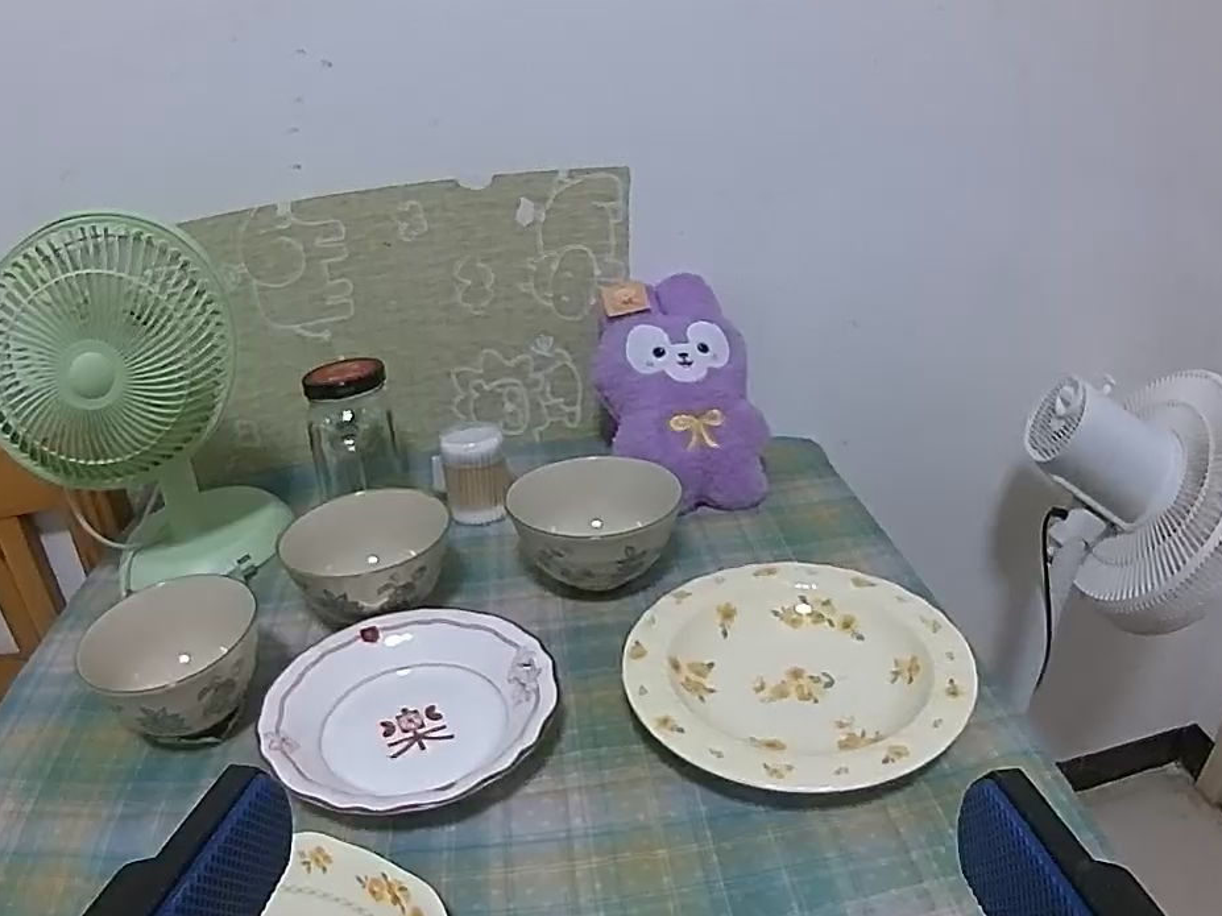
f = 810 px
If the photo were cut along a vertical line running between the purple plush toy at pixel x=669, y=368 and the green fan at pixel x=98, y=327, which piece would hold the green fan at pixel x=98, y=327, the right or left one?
Left.
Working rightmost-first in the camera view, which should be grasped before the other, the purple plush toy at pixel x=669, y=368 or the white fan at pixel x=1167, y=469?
The white fan.
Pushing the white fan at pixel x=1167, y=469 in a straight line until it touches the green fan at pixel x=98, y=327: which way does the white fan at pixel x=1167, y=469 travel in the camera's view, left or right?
Left.
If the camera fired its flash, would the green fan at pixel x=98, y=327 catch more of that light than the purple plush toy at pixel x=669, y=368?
Yes.
